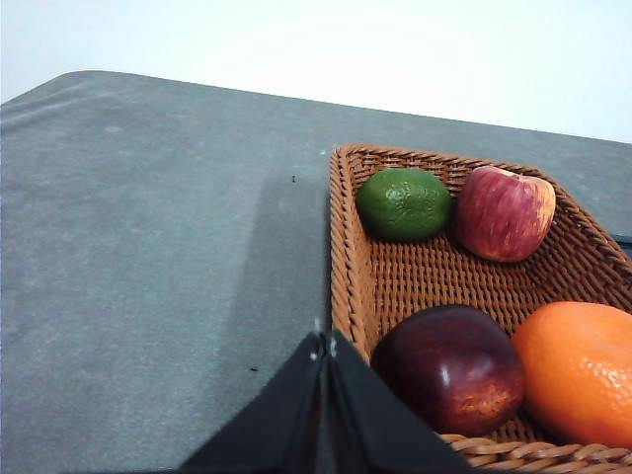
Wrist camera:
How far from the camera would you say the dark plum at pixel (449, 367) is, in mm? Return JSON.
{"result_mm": 190}
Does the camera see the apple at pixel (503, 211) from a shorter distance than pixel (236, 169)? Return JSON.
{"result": true}
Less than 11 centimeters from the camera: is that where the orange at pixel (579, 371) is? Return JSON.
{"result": false}
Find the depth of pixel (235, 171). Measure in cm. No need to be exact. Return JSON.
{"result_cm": 46}
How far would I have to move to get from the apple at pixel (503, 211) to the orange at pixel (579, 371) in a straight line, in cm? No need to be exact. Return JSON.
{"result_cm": 15}
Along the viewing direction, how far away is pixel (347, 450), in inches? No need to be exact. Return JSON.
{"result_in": 3}
